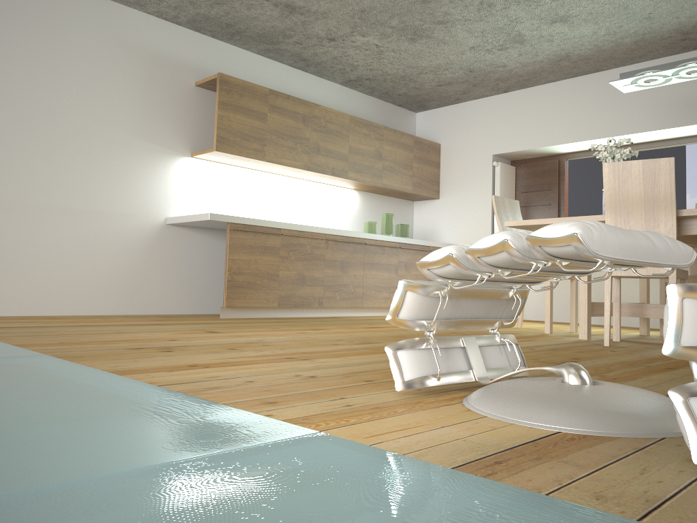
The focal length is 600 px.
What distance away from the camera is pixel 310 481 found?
85 centimetres

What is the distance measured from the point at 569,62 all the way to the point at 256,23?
115 inches

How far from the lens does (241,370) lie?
1.92 metres

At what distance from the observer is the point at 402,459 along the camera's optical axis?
98cm

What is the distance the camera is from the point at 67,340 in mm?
2680

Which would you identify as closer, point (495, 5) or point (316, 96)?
point (495, 5)

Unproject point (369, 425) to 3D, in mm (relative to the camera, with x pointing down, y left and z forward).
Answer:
(366, -42, 1216)

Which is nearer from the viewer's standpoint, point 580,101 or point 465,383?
point 465,383

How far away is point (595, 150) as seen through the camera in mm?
6261

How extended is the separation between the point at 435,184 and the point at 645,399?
5848 millimetres

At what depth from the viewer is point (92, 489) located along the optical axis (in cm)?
79

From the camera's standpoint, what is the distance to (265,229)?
494 cm

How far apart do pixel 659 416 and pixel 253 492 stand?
2.92 ft

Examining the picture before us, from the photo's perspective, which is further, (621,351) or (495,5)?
(495,5)

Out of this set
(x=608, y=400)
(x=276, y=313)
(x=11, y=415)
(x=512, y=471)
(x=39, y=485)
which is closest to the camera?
(x=39, y=485)

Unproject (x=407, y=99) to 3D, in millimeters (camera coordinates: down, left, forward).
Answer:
(-1655, -675, 6921)

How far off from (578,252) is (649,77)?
3370 millimetres

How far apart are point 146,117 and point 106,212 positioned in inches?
33.6

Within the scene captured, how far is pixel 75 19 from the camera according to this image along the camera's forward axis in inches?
178

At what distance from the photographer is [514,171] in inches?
269

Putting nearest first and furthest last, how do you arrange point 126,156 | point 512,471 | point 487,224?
point 512,471
point 126,156
point 487,224

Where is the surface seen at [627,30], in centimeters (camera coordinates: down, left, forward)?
(-174, -230, 496)

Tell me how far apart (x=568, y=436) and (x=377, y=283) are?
4734 mm
